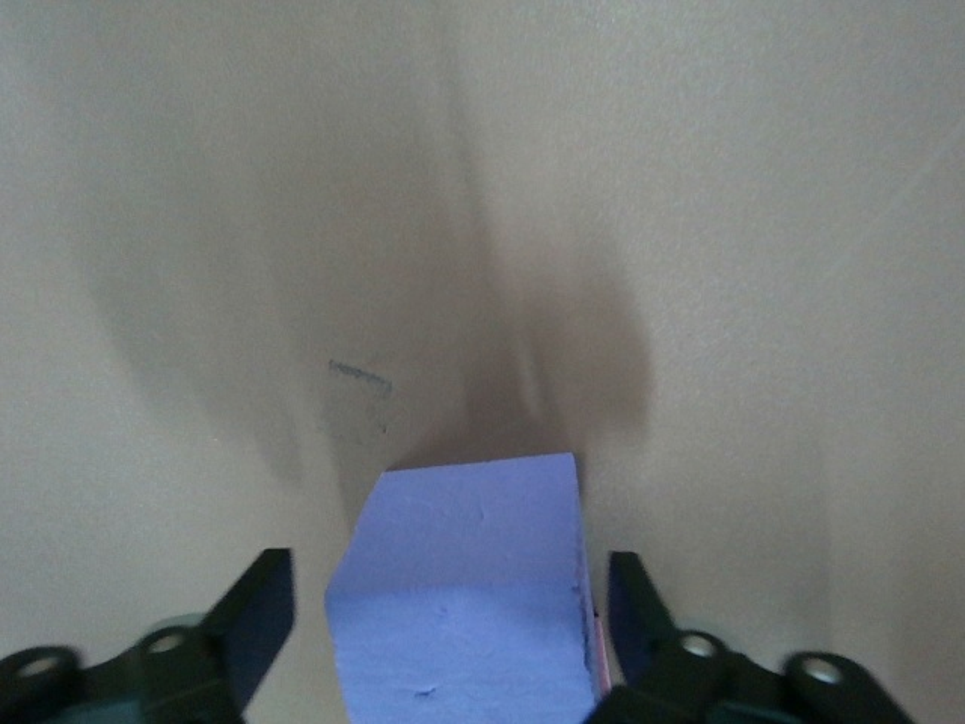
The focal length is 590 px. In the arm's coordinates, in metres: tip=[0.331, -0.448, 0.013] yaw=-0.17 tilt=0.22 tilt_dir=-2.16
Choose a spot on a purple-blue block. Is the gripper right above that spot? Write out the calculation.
Purple-blue block: at (460, 610)
Going straight down, the gripper lands at: (450, 589)
Offset right in the picture: about 0.009 m
Offset up in the picture: about 0.024 m, after correcting for the viewing angle (in raw pixels, the point is below the landing spot)
Picture right, in the arm's axes = (cos(yaw), sin(yaw)) = (cos(-0.17), sin(-0.17)) = (0.986, -0.169)
Picture up, in the arm's axes = (-sin(yaw), cos(yaw)) = (0.169, 0.986)
Move = offset right * picture right + offset up * picture up = 0.009 * (0.986, -0.169) + 0.024 * (0.169, 0.986) = (0.013, 0.022) m
New position = tip + move = (0.331, -0.448) + (0.013, 0.022) = (0.344, -0.426) m
Length of the move = sqrt(0.013^2 + 0.022^2) = 0.026 m
Lined up (within 0.02 m)? 0.026 >= 0.02, so no
